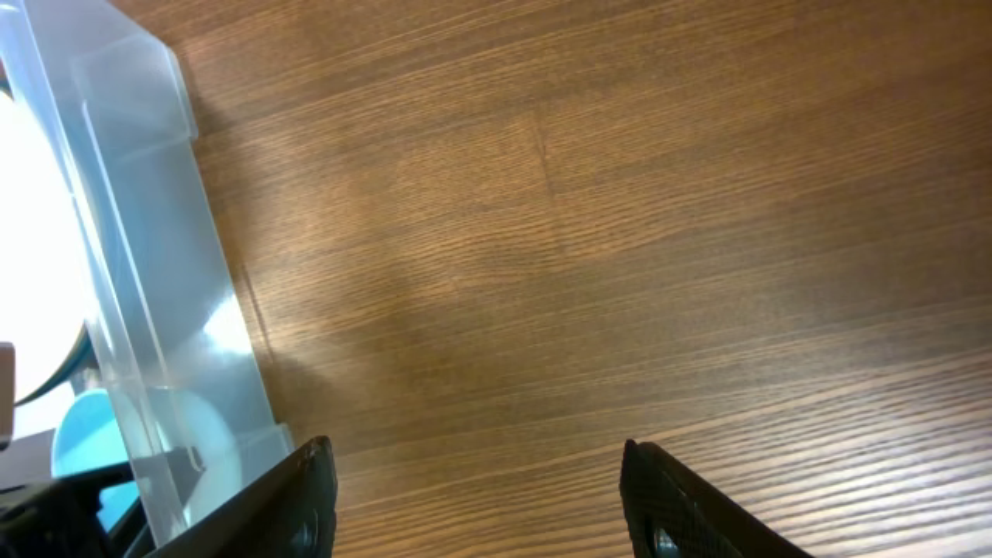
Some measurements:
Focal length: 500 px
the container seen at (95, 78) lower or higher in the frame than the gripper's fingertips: higher
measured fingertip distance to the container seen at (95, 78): 0.286 metres
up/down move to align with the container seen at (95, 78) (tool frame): up by 0.058 metres
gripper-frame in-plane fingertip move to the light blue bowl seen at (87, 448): left by 0.235 metres, down by 0.139 metres
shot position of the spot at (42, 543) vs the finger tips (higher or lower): lower
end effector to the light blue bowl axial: 0.147 metres
